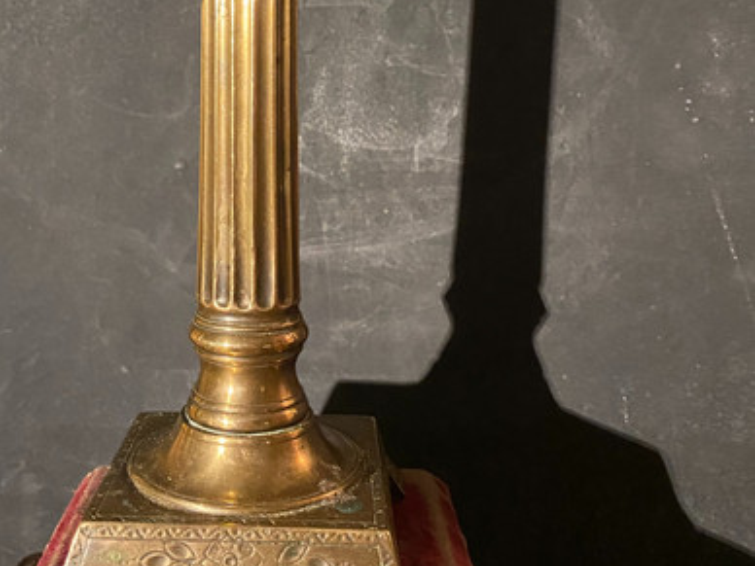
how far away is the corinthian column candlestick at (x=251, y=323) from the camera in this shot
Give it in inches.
18.6 in from the camera.

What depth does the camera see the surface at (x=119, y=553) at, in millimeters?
Its depth is about 436 mm.

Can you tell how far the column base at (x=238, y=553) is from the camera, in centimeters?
Somewhere near 43.4 cm.

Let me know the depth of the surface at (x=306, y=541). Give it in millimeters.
About 435 mm from the camera.

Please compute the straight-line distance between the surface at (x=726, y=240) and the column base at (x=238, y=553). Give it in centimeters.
I'd say 23.6 cm.

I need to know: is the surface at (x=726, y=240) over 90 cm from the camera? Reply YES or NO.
NO.

